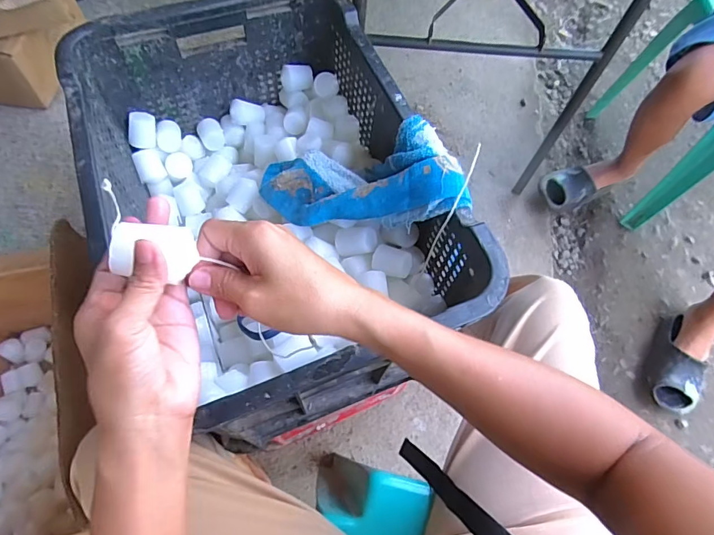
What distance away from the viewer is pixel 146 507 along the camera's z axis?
260mm

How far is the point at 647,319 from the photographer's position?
1077 mm

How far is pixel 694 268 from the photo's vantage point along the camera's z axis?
3.767 feet

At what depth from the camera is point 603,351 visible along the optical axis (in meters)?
1.05

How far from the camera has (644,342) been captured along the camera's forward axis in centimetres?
103.3

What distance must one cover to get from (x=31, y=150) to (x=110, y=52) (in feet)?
2.56

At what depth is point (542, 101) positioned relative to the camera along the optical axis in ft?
4.55

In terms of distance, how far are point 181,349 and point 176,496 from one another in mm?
90

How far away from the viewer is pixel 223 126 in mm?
731

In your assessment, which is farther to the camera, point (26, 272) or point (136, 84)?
point (26, 272)

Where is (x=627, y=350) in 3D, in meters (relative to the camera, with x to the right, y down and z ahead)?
(0.631, 0.193, 1.040)

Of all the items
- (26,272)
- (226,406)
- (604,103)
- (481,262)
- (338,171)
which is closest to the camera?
(226,406)

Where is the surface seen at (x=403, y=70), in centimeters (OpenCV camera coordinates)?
(14.5, -61.5, 139.4)

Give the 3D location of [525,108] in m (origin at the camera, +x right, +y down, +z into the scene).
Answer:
(0.512, -0.484, 1.360)

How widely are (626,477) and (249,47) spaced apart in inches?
26.54

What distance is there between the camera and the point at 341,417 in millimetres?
932

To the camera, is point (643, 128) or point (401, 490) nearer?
point (401, 490)

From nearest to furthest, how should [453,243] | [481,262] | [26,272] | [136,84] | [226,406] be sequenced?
[226,406]
[481,262]
[453,243]
[136,84]
[26,272]

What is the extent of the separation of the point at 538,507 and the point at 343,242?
358mm

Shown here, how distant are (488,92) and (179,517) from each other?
1413 millimetres

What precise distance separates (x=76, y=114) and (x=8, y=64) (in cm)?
87.6

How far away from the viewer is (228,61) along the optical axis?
0.66 meters

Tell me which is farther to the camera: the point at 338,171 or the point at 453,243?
the point at 338,171
